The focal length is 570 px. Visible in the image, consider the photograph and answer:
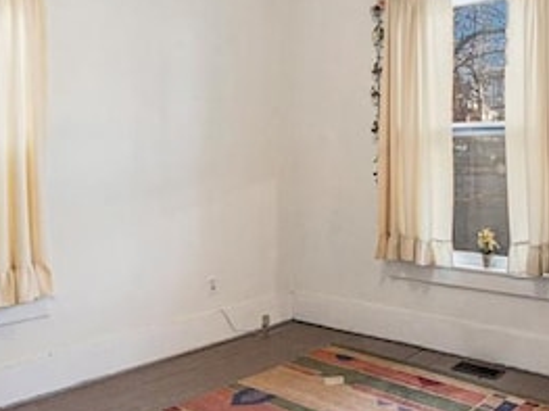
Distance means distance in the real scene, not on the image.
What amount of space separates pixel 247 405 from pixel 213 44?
7.80 feet

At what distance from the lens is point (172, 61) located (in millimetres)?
3861

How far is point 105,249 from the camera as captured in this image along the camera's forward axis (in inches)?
144

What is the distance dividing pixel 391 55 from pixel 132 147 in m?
1.75

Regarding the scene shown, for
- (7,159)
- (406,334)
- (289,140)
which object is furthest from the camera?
(289,140)

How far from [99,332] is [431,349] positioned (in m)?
2.02

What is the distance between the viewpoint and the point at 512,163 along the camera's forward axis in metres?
3.13

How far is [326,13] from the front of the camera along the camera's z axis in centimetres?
415

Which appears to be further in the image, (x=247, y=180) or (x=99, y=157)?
(x=247, y=180)

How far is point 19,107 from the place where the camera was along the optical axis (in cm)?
320

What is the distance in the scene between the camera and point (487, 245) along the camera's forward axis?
3.40 m

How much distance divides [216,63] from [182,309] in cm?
169

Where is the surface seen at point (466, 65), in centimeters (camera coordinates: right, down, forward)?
(122, -89, 340)

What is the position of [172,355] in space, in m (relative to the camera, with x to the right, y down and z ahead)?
(-0.61, 0.94, 3.92)

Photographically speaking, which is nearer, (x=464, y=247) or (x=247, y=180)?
(x=464, y=247)

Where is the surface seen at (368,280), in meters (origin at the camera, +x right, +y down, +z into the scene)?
(0.68, 0.52, 4.04)

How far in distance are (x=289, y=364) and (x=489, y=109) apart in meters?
1.99

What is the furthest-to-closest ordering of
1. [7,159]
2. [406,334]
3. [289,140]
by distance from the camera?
[289,140] > [406,334] > [7,159]

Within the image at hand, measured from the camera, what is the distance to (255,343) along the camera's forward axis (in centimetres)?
408

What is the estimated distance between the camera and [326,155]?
4249 millimetres

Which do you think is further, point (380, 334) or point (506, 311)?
point (380, 334)

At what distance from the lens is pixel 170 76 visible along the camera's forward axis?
386cm

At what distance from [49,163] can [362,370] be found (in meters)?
2.13
